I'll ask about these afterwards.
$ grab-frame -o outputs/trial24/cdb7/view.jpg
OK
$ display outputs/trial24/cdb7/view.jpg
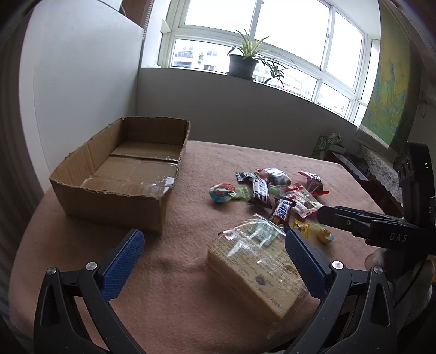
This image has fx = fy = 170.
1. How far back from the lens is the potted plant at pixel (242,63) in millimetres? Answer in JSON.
{"value_mm": 647}
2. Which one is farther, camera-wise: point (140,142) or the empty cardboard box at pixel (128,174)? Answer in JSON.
{"value": "point (140,142)"}
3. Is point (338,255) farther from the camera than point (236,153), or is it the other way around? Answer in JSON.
{"value": "point (236,153)"}
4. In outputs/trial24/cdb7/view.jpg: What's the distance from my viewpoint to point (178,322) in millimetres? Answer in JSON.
{"value_mm": 107}
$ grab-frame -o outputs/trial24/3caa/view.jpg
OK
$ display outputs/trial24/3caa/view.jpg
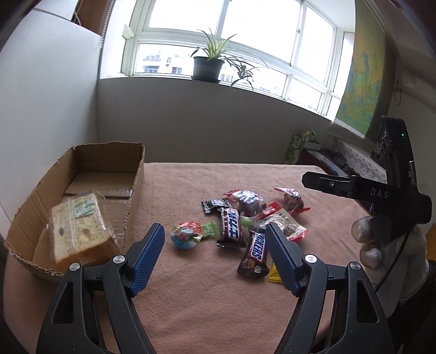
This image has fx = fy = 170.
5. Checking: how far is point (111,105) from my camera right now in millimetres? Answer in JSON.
{"value_mm": 570}
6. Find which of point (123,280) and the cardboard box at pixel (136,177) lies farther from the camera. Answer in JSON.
{"value": "cardboard box at pixel (136,177)"}
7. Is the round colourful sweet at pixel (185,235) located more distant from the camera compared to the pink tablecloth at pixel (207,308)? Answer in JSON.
{"value": true}
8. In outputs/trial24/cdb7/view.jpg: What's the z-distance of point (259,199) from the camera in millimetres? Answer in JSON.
{"value_mm": 251}
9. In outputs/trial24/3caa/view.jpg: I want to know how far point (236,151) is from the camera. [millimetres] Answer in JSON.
{"value_mm": 915}
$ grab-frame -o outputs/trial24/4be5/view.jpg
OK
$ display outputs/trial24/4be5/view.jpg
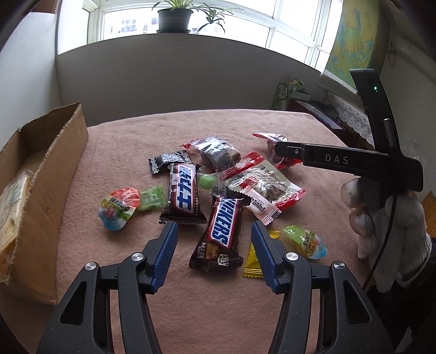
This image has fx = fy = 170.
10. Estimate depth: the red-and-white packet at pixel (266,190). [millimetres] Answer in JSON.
{"value_mm": 171}
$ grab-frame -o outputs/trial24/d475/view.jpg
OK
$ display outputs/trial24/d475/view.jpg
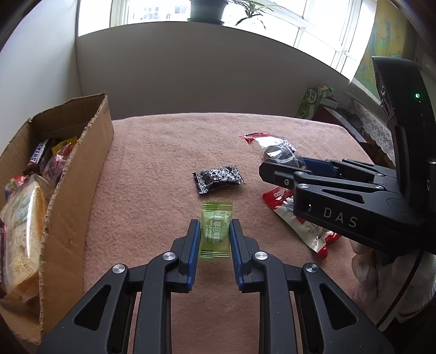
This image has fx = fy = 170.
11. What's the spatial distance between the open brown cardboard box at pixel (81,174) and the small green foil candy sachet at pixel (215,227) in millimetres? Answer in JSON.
{"value_mm": 118}
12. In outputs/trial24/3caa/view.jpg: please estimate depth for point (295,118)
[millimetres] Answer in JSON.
{"value_mm": 908}
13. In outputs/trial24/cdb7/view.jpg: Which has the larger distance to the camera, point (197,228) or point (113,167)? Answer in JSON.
{"value": "point (113,167)"}
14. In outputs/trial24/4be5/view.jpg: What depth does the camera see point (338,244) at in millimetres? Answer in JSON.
{"value_mm": 147}
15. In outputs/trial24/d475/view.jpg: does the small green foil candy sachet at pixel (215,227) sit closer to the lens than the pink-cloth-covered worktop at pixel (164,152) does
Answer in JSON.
{"value": true}
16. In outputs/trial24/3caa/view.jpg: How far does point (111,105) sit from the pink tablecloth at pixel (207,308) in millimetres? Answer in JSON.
{"value_mm": 771}
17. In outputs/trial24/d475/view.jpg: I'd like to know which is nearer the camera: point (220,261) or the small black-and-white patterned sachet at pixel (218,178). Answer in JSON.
{"value": "point (220,261)"}
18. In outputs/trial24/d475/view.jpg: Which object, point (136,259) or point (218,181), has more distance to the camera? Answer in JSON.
{"value": "point (218,181)"}
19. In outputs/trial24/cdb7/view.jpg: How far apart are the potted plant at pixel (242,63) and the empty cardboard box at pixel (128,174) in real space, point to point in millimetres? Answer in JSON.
{"value_mm": 731}
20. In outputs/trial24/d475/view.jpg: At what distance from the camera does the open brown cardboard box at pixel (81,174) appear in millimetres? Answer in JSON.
{"value_mm": 106}
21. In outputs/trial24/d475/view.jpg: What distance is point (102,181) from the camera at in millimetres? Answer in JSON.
{"value_mm": 152}
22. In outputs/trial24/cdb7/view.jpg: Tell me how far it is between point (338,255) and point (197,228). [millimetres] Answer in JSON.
{"value_mm": 223}
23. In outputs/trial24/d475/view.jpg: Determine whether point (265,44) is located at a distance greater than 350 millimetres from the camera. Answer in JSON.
{"value": true}
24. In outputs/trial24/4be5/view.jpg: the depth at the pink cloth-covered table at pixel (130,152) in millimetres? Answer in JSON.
{"value_mm": 203}
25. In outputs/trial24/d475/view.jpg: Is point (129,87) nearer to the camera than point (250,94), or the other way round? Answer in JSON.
{"value": "point (129,87)"}
